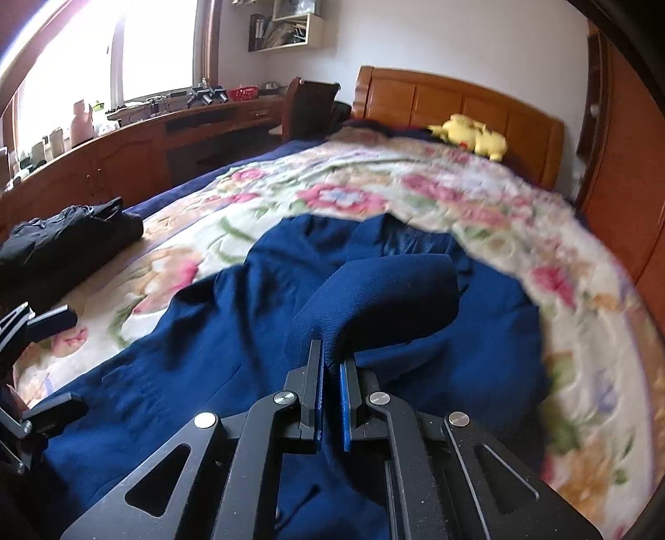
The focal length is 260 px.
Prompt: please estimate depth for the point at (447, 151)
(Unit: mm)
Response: About 1111 millimeters from the camera.

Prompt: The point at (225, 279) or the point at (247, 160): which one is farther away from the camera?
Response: The point at (247, 160) is further away.

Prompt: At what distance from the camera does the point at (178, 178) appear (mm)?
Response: 1111 millimeters or so.

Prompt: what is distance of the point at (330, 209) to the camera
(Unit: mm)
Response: I'd estimate 525 millimeters.

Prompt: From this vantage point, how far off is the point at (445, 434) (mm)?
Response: 60 millimeters, roughly.

